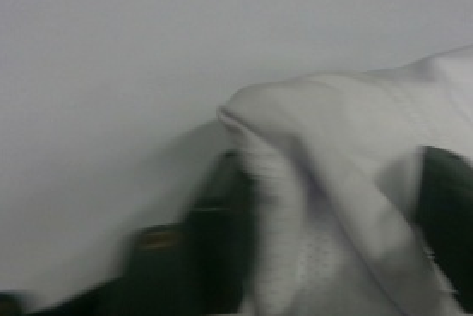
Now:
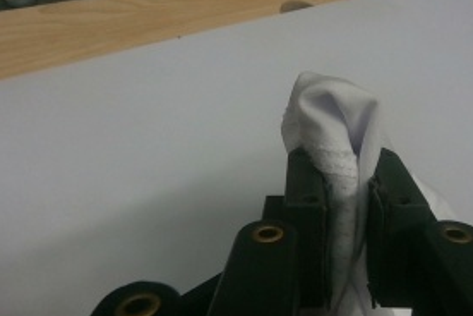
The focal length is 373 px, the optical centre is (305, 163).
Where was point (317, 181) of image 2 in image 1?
on the gripper
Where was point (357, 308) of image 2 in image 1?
moved
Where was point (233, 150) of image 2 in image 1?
out of view
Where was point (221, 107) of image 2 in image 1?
out of view
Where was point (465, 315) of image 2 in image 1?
on the gripper
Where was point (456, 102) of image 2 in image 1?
out of view
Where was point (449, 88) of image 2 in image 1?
out of view
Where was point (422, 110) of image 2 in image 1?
out of view
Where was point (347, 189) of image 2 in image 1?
moved
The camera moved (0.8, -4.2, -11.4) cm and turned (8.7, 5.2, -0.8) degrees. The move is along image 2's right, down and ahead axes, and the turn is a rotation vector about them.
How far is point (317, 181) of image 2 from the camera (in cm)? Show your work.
Same point in image 1: it moves with the camera, so can't triangulate
Depth by eye ≈ 8.9 cm
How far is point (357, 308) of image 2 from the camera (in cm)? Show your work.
Same point in image 1: it moved, so can't triangulate
Depth by eye ≈ 8.7 cm
